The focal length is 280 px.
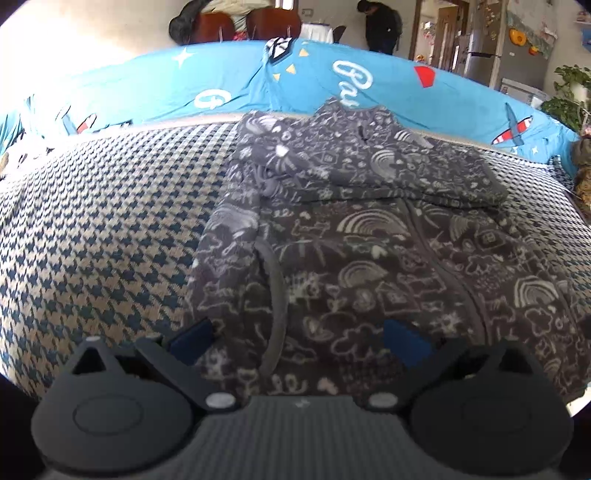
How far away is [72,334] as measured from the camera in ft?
0.48

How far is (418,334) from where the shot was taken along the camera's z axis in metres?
0.10

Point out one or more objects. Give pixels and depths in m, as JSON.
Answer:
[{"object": "blue-and-cream houndstooth woven cover", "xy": [92, 229], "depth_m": 0.235}]

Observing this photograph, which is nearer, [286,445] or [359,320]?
[286,445]

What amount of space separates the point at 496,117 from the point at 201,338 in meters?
0.77

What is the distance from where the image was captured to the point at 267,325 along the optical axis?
15.9 centimetres

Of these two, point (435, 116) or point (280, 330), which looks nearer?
point (280, 330)

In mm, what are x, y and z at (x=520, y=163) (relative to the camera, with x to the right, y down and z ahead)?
(546, -229, 499)

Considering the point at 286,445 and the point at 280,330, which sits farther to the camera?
the point at 280,330

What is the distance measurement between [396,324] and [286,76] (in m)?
0.51

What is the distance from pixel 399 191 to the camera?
0.28 meters

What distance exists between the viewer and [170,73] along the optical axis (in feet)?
1.41

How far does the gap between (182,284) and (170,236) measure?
0.06 meters

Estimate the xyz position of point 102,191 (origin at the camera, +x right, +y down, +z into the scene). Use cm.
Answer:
(-26.4, -8.4, 28.9)

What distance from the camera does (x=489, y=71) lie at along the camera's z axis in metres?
1.49

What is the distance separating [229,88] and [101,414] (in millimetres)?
562

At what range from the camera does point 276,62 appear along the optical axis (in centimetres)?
44.4

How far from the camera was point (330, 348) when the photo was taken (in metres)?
0.15
